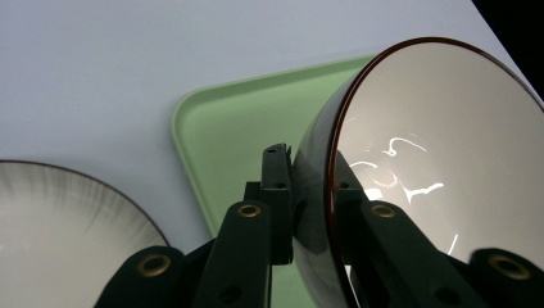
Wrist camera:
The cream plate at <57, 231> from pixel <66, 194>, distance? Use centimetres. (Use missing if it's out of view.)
2.8

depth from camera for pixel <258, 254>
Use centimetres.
5.8

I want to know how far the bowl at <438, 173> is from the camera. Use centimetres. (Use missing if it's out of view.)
17.9

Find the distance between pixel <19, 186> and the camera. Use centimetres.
20.0

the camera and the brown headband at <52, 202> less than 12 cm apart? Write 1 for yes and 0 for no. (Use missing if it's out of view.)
missing

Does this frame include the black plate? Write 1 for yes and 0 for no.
0

